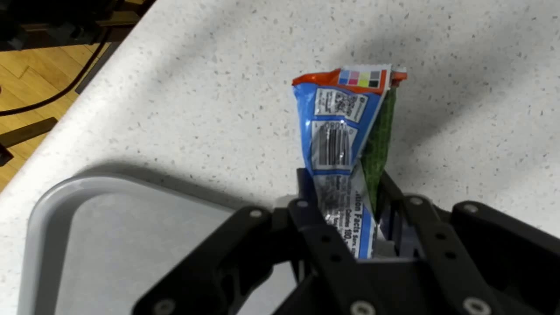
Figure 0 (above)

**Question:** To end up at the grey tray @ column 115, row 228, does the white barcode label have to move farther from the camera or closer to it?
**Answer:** farther

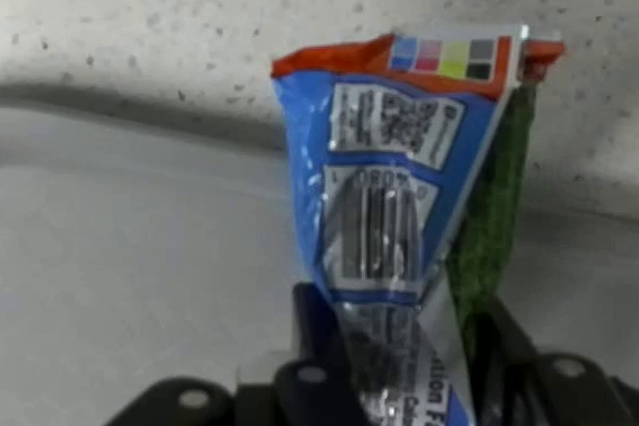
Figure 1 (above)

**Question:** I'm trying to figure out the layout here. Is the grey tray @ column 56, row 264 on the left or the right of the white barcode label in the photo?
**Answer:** left

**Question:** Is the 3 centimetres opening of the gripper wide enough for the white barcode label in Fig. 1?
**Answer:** Yep.

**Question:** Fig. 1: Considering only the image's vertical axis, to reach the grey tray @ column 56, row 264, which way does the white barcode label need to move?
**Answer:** down

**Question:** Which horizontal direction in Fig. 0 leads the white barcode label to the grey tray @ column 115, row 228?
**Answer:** left

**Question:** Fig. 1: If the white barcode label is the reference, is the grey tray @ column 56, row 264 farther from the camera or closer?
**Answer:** farther

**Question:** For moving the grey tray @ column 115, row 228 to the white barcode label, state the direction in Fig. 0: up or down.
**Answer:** up

